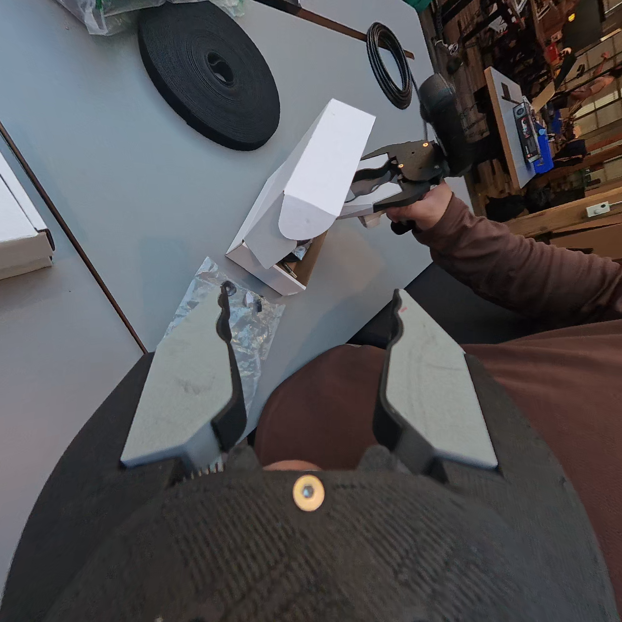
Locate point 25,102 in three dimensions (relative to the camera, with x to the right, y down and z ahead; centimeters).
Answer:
(-26.1, -19.1, 23.8)

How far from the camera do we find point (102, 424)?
6.6 centimetres

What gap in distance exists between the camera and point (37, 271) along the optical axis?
0.24 metres

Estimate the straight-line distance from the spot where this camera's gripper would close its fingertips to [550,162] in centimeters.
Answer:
308.9

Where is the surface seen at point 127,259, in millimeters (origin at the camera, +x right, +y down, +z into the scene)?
(-194, -54, 275)

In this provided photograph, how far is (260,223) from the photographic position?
26.5 centimetres

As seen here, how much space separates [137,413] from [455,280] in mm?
720

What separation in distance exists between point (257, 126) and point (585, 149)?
6275 mm

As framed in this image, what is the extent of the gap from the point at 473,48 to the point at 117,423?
21.679 feet

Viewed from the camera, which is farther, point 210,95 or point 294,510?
point 210,95

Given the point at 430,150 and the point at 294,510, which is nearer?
the point at 294,510

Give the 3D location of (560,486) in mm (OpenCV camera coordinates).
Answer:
(52, 37, 54)

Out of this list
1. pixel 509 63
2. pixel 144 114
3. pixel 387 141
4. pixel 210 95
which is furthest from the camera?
pixel 509 63

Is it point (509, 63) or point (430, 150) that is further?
point (509, 63)

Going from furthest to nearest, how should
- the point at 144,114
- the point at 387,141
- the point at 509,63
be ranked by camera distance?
the point at 509,63
the point at 387,141
the point at 144,114

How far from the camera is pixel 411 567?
4.1 centimetres

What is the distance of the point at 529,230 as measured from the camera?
2501mm

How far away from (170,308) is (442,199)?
0.38 metres

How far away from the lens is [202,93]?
32.9 centimetres

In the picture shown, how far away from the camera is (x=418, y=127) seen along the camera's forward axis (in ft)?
2.61

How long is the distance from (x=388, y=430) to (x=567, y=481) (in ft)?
0.12

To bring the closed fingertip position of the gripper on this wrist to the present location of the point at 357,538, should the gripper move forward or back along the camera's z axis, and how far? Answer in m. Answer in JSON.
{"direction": "back", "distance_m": 0.108}

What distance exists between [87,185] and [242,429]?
1.040 ft

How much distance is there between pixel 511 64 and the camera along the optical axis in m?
4.60

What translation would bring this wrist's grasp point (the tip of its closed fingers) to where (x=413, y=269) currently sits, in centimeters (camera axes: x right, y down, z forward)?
(26.7, -9.3, 52.6)

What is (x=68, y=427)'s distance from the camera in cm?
23.8

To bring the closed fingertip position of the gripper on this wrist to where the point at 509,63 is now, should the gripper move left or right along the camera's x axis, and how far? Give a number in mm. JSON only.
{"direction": "right", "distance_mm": 3489}
